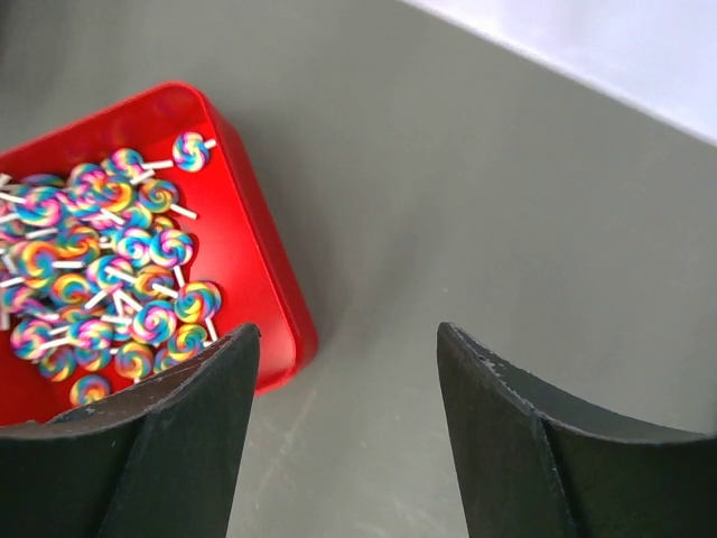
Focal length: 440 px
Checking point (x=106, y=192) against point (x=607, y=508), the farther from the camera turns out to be point (x=106, y=192).
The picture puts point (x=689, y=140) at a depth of 0.283 m.
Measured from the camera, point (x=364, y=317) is 0.289 m away.
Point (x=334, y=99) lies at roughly 0.301 m from the camera.
